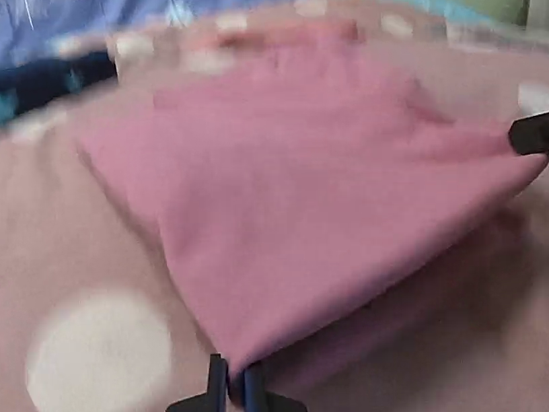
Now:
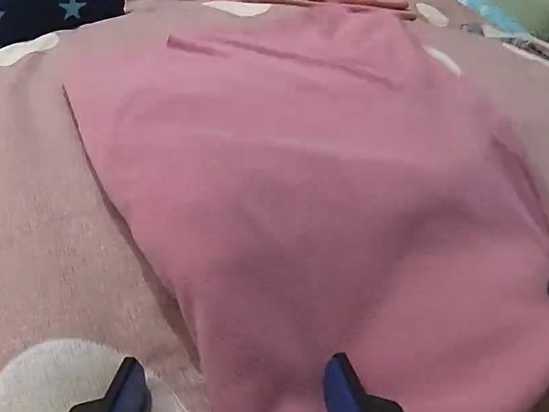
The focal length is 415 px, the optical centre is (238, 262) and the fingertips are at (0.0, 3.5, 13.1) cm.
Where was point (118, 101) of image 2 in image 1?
[123, 148]
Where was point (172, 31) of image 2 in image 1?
[161, 89]
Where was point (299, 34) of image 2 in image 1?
[269, 72]
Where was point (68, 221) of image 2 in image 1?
[97, 235]
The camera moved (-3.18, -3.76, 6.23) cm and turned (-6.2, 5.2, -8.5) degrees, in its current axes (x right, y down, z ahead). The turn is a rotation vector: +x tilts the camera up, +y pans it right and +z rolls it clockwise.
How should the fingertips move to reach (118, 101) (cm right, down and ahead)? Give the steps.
In image 1: (123, 148)
Lens distortion: too large to triangulate
Depth ≈ 19.1 cm
Right of the camera ≈ -6.0 cm
Down from the camera ≈ -8.0 cm
From the fingertips = (right, down, depth) - fingertips = (-6.0, -8.0, 19.1) - (0.0, 3.5, 13.1) = (-6.0, -11.5, 6.0) cm
Between the fingers? no
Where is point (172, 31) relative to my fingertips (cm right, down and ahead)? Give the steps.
In image 1: (161, 89)
Lens distortion: too large to triangulate
Depth ≈ 28.2 cm
Right of the camera ≈ -5.1 cm
Down from the camera ≈ -17.9 cm
From the fingertips = (right, down, depth) - fingertips = (-5.1, -17.9, 28.2) - (0.0, 3.5, 13.1) = (-5.1, -21.4, 15.1) cm
Between the fingers? no
